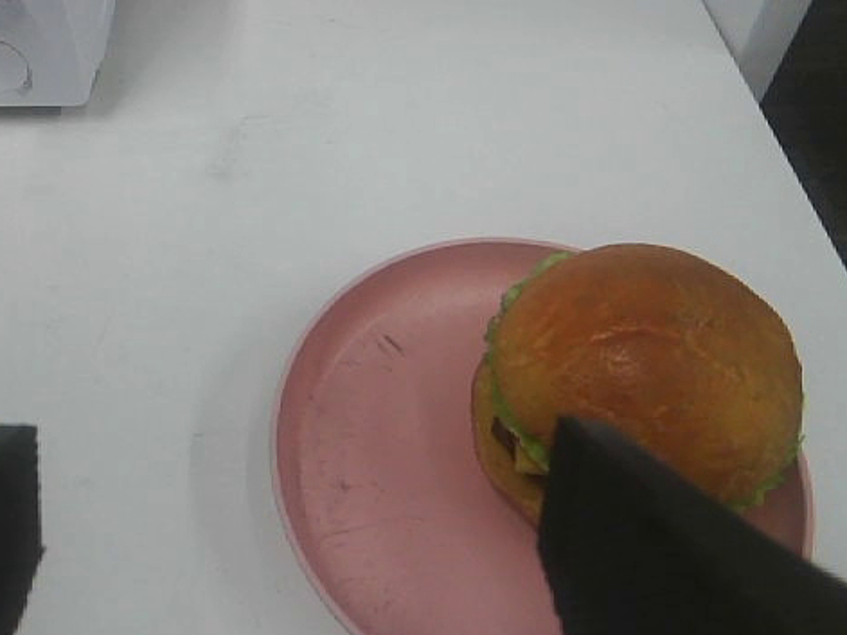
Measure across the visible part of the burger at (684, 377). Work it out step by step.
Real span: about 11.9 cm
Opposite edges: (473, 388), (800, 371)
Apparent span = sqrt((800 - 473)^2 + (388 - 371)^2) = 327 px
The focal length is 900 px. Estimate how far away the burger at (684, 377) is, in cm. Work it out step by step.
Distance from the camera = focal length * real span / apparent span = 900 * 11.9 / 327 = 32.8 cm
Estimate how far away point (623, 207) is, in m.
0.480
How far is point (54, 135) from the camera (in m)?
0.525
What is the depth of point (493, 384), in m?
0.337
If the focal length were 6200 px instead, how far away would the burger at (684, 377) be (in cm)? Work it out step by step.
Distance from the camera = focal length * real span / apparent span = 6200 * 11.9 / 327 = 225.6 cm
